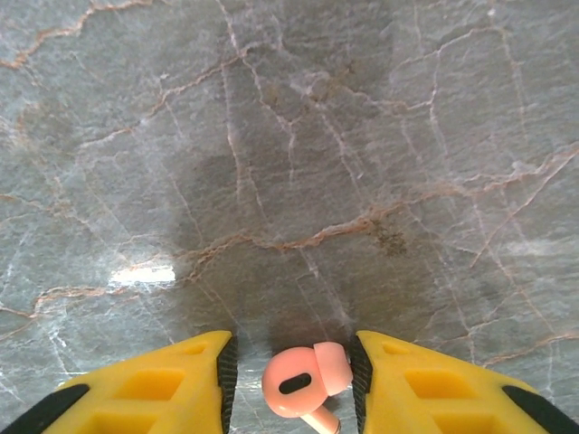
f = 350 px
depth of the spot at (219, 376)
Roughly 2.9 inches.

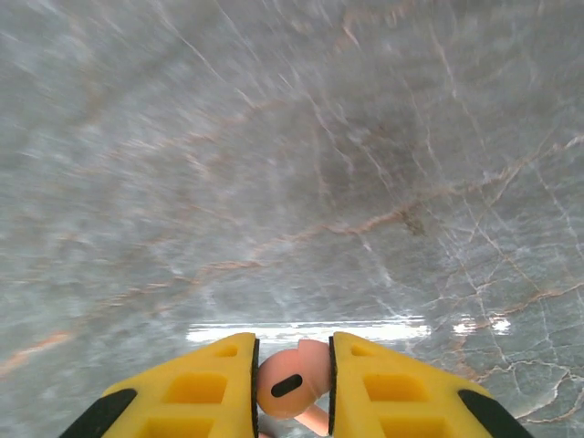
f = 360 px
depth of the coral-pink earbud at (290, 386)
Roughly 3.3 inches.

